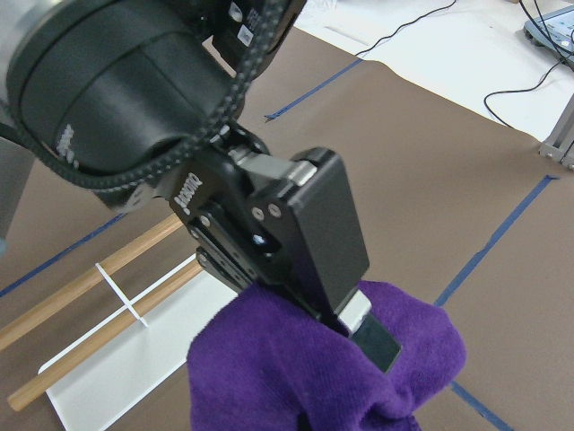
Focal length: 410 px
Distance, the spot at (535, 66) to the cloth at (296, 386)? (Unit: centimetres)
The distance is about 103.3 cm.
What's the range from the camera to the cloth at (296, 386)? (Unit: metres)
The camera is 0.142 m from the cloth at (296, 386).
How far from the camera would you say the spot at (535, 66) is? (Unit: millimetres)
925 mm or so.
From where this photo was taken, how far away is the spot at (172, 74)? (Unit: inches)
I'd say 5.3 in.
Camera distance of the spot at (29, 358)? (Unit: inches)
The camera is 18.9 in from the spot at (29, 358).
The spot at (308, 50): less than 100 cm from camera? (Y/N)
Y
